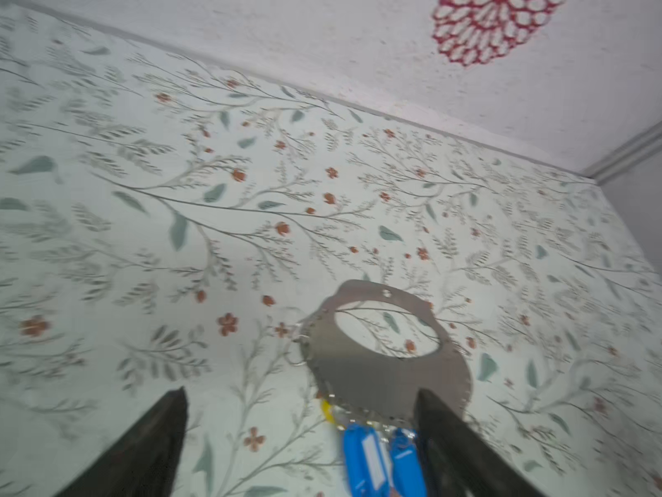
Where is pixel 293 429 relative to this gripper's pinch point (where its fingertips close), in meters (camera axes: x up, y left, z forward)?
(-0.076, 0.017, 0.113)

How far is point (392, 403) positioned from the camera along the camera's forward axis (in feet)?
0.814

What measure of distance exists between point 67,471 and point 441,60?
0.588 metres

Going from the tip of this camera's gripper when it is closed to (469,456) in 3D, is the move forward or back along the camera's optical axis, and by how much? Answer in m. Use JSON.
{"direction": "back", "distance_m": 0.027}

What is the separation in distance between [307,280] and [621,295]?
1.643 feet

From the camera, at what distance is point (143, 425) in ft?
0.238

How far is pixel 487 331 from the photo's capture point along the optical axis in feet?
1.088

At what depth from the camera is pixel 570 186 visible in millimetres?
594

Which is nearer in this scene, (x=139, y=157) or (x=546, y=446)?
(x=139, y=157)

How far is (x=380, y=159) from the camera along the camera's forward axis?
1.314ft

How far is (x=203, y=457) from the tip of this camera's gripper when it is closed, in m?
0.136

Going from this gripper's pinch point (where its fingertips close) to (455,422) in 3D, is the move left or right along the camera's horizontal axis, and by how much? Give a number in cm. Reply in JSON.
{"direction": "right", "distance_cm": 4.4}

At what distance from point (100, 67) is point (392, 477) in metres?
0.471

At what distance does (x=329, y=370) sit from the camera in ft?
0.780

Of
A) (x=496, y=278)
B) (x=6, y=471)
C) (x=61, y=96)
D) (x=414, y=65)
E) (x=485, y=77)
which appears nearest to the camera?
(x=6, y=471)

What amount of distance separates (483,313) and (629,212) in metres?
0.549

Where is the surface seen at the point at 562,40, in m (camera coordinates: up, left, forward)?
(0.285, -0.335, 0.451)

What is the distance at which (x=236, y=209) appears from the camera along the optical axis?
27.0 cm

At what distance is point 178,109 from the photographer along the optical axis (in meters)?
0.298

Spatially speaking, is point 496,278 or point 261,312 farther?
point 496,278

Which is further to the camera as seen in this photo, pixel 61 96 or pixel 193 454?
pixel 61 96

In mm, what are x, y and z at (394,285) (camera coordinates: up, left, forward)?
(-37, -65, 308)

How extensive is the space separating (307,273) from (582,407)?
1.083 feet

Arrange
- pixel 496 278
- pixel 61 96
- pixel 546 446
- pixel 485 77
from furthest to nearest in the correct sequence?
pixel 485 77, pixel 496 278, pixel 546 446, pixel 61 96

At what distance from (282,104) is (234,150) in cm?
11.6

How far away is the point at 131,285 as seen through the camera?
0.660 feet

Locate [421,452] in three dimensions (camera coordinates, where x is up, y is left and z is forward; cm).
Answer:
(-6.0, -2.8, 9.2)
